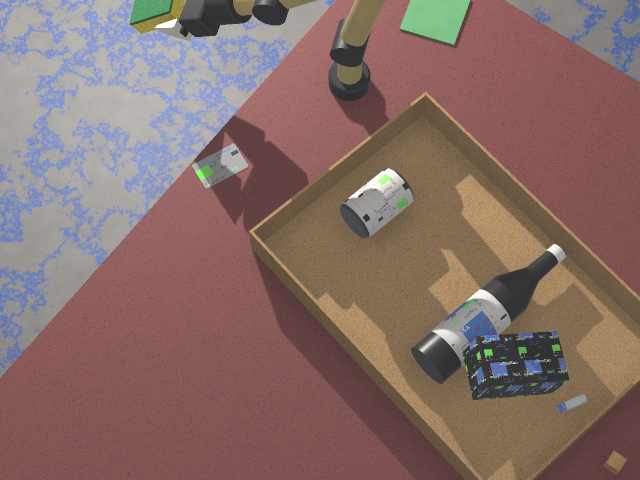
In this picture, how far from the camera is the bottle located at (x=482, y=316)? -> 1.96 metres from the camera.
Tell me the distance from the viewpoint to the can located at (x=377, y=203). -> 2.04 metres, roughly.
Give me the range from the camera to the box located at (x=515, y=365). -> 1.88 metres or so.
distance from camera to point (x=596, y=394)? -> Estimated at 1.98 metres.
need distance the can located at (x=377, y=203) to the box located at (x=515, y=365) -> Best guess: 0.36 metres.
